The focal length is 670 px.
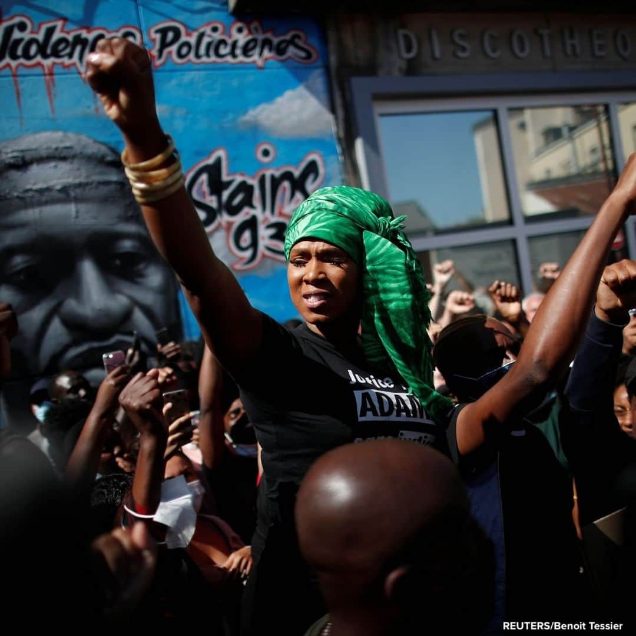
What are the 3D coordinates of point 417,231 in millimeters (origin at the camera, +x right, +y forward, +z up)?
(807, 5453, 706)

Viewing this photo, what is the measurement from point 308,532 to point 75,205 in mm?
3945

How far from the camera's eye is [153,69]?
462 cm

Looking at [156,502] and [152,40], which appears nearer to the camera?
[156,502]

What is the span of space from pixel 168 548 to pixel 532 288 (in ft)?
14.4

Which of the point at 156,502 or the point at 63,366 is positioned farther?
the point at 63,366

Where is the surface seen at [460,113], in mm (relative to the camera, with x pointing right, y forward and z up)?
(1189, 5609, 1711)

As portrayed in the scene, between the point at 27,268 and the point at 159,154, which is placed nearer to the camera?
the point at 159,154

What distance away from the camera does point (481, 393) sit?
2.08 meters

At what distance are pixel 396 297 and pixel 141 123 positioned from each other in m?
0.79

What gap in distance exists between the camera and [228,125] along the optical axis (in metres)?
4.86

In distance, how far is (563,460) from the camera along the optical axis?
2.53m

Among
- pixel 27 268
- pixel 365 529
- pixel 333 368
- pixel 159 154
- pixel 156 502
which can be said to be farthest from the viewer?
pixel 27 268

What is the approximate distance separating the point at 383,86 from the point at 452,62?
71cm

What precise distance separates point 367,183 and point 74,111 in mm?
2120

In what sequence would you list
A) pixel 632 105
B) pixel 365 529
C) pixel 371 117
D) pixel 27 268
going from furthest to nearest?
pixel 632 105, pixel 371 117, pixel 27 268, pixel 365 529

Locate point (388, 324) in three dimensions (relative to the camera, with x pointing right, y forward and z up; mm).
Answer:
(177, 1674, -17)

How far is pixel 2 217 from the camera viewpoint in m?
4.30

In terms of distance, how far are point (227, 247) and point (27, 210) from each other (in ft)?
4.35

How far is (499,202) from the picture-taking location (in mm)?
5766

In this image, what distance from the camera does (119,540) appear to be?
3.10 feet

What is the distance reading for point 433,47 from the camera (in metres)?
5.38

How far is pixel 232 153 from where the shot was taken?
15.9 ft
